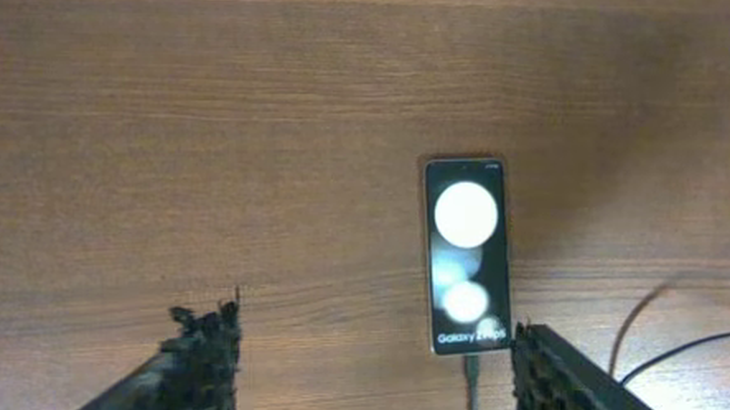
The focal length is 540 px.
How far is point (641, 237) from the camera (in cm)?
49.6
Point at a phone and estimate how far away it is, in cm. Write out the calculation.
Pixel: (468, 252)
Edges: (462, 159), (472, 351)
Size in the image = sqrt((472 - 462)^2 + (351 - 159)^2) = 192 px
Real size ≈ 16.4 cm
Distance from the camera = focal length * real size / size in the image = 540 * 16.4 / 192 = 46.1 cm
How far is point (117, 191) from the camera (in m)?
0.42
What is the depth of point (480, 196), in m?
0.47
